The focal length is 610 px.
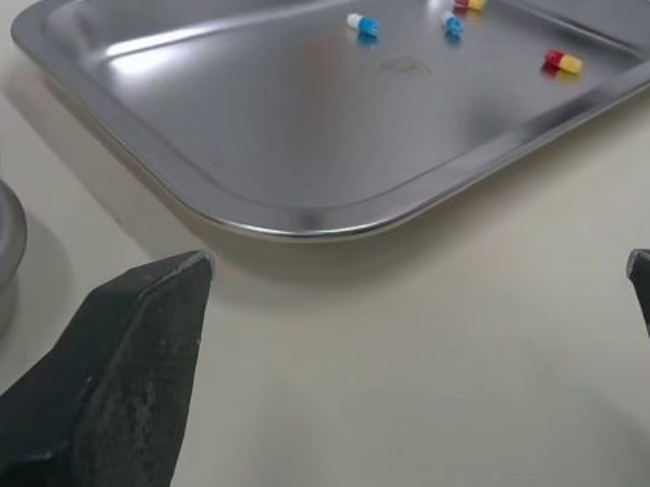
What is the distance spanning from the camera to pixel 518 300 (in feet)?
0.557

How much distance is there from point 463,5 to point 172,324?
33.2 cm

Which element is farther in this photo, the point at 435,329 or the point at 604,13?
the point at 604,13

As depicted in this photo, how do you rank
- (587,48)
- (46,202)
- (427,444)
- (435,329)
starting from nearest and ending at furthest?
1. (427,444)
2. (435,329)
3. (46,202)
4. (587,48)

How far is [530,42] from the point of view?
0.323 metres

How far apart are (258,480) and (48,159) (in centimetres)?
14.0

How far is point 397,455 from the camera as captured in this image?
134mm

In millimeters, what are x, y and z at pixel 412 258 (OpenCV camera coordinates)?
(26, 4, 180)

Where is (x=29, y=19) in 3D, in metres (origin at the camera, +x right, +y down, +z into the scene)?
(-0.118, -0.090, 0.246)

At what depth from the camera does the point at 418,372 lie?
150mm

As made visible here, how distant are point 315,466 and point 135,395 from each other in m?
0.069

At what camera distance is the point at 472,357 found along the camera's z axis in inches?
6.09

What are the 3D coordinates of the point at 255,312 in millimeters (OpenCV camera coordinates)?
(-18, 18, 161)

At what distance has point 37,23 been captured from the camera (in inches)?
9.67

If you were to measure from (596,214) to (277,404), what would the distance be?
12.9 cm

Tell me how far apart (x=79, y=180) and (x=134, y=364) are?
0.492 feet

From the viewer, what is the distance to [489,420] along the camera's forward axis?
141 millimetres

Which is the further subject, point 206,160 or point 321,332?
point 206,160

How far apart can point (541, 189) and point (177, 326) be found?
16.2 cm

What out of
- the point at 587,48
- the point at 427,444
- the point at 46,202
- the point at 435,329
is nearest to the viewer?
the point at 427,444

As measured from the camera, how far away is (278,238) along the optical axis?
15.6 cm

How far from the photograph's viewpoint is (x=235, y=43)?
0.298 m
